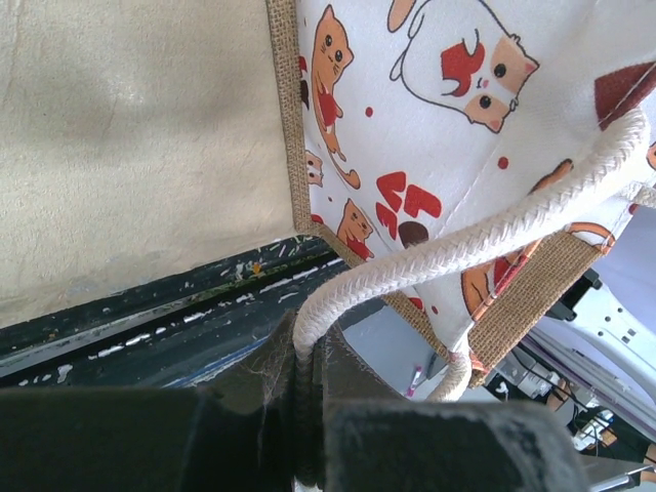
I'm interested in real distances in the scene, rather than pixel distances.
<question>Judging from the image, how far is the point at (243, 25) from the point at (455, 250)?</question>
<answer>144 mm.</answer>
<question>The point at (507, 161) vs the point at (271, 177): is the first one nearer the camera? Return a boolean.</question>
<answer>True</answer>
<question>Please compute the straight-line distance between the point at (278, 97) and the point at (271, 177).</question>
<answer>48 mm.</answer>
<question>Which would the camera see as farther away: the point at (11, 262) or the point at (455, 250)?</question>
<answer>The point at (11, 262).</answer>
